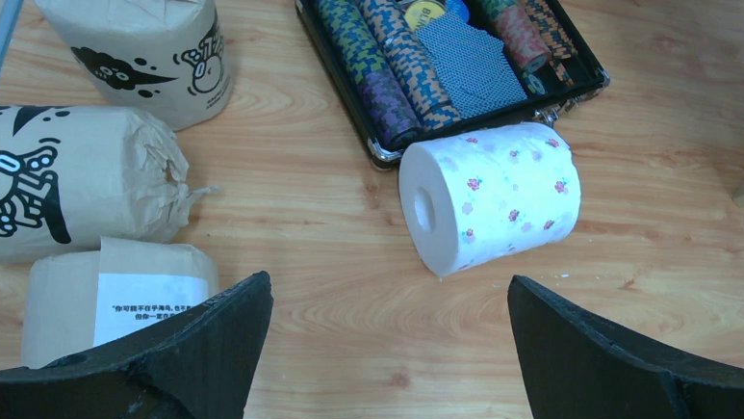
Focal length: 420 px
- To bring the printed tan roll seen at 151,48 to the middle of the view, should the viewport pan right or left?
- Left
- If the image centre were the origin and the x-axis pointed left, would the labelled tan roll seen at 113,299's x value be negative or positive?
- Positive
